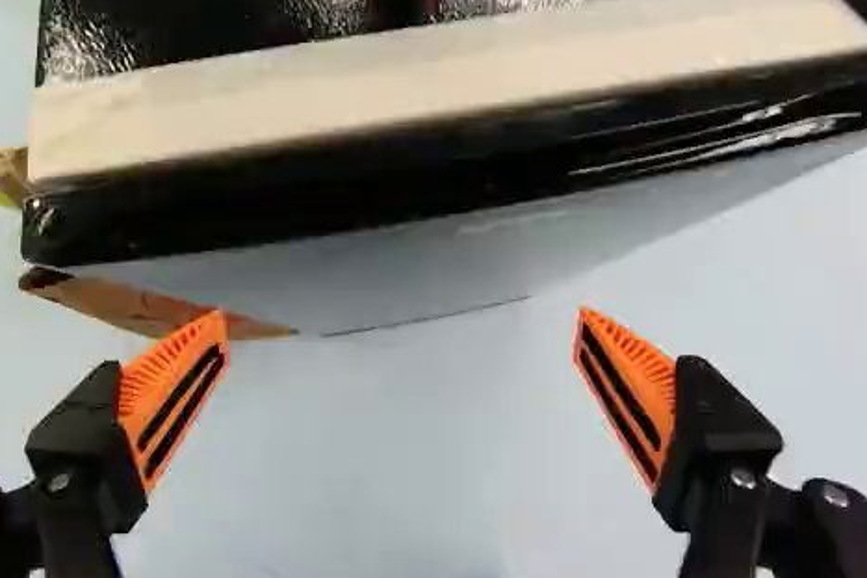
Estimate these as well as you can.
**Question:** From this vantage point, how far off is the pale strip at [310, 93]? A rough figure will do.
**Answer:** 0.22 metres

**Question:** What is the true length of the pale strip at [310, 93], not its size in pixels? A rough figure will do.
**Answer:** 0.43 metres

